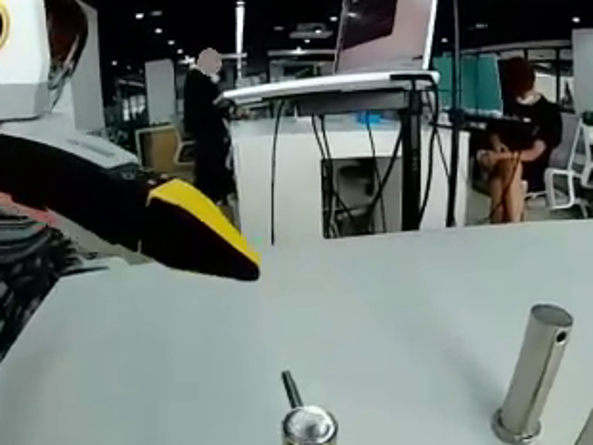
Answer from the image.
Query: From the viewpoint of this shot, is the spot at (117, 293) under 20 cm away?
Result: nope
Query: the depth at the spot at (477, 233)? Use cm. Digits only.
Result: 42.4
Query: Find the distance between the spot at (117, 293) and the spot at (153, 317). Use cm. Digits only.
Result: 6.8
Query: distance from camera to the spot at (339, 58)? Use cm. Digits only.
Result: 73.2
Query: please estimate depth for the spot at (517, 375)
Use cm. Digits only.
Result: 14.9
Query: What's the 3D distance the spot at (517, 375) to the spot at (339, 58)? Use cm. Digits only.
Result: 69.7
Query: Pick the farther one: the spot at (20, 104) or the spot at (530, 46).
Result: spot at (530, 46)
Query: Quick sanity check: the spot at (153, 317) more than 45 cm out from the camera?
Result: nope
